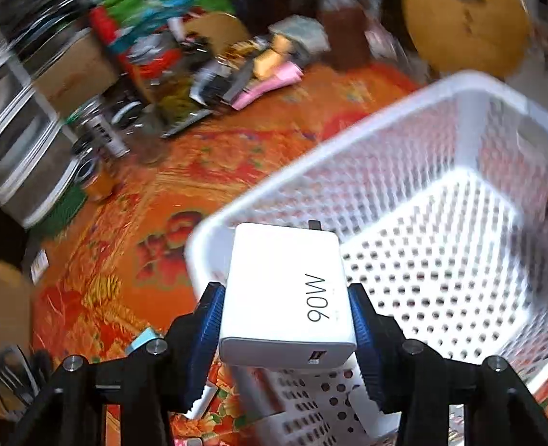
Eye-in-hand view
Question: How far does the camera sit from the spot at (220, 102)?
Answer: 51.5 centimetres

Question: How far does the camera sit from the spot at (201, 426)?
Answer: 25.1 centimetres

Question: How far does the camera sit from the spot at (74, 299)?
Answer: 41.4 centimetres

Question: How far does the camera sit from the spot at (232, 110)?
Answer: 53.3 centimetres

